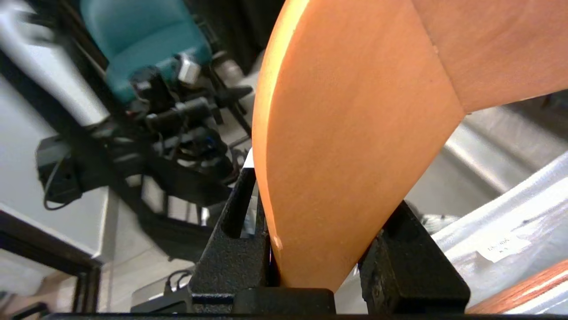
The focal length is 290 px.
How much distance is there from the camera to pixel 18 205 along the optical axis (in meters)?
1.245

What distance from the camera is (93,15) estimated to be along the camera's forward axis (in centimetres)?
116.1

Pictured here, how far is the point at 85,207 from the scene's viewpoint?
1538 mm

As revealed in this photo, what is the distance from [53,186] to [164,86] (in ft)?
0.949

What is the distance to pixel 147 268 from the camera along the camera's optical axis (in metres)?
1.374

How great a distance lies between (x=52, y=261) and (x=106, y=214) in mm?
335

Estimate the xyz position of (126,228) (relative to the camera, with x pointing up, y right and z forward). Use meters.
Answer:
(-0.402, -0.907, 1.621)

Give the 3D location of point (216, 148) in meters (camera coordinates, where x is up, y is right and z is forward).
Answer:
(0.021, -0.164, 0.678)

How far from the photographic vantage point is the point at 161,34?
122.8 centimetres

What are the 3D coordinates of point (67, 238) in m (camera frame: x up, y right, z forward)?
(-0.386, -1.040, 1.359)

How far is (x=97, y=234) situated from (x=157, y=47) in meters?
1.033

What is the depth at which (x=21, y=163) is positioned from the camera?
4.438 ft

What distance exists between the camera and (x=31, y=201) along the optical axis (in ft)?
4.262

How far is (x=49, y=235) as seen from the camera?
51.66 inches

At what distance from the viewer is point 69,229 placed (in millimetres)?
1389

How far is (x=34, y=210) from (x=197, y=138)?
1180 millimetres
